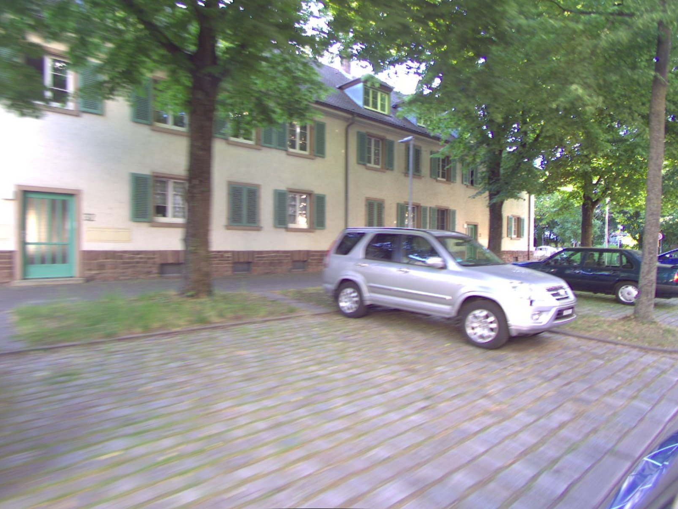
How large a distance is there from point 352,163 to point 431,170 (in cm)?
571

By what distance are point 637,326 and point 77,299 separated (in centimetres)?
972

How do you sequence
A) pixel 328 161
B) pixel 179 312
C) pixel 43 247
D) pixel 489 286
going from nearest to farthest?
pixel 489 286 < pixel 179 312 < pixel 43 247 < pixel 328 161

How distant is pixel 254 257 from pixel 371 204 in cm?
642

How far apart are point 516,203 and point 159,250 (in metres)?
23.6

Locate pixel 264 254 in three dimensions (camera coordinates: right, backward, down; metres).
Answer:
(-2.68, -14.94, 0.01)

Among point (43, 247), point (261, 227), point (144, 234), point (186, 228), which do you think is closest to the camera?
point (186, 228)

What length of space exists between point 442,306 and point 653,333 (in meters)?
3.51

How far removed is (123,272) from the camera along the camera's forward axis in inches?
464

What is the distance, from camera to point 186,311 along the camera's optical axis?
6.95 meters

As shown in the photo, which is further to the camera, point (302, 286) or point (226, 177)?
point (226, 177)

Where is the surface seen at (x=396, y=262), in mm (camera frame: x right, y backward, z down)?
(966, -7099, 125)

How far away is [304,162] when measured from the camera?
53.1 ft

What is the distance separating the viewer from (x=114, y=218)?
457 inches

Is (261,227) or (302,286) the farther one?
(261,227)

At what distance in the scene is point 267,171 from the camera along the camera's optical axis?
1504 centimetres

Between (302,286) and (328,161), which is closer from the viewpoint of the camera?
(302,286)

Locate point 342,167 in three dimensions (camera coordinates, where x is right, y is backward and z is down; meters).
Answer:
(0.15, -17.55, -3.51)

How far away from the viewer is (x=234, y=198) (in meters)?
14.1

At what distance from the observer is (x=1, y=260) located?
9.84m

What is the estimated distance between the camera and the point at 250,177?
573 inches

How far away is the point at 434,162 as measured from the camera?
2183 centimetres

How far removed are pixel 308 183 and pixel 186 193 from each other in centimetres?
853
